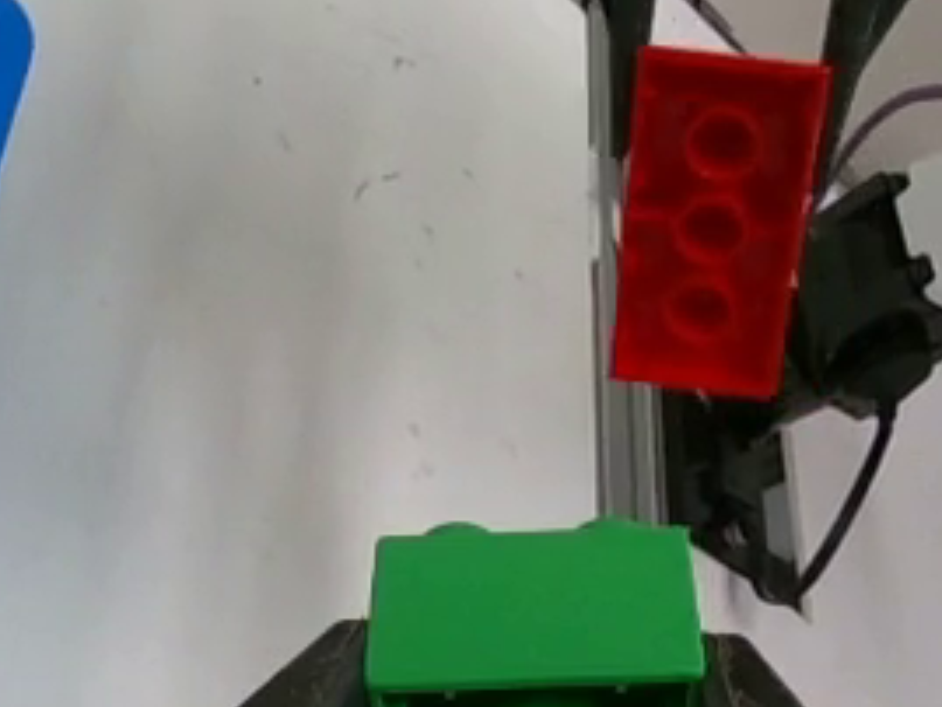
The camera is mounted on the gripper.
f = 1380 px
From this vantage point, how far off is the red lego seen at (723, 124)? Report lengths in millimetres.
234 mm.
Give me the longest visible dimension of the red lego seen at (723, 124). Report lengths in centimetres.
5.5 cm.
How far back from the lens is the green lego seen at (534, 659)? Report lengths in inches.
5.1 in.
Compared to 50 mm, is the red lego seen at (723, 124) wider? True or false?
False.
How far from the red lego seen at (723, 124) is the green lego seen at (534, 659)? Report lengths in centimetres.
13.4 cm.
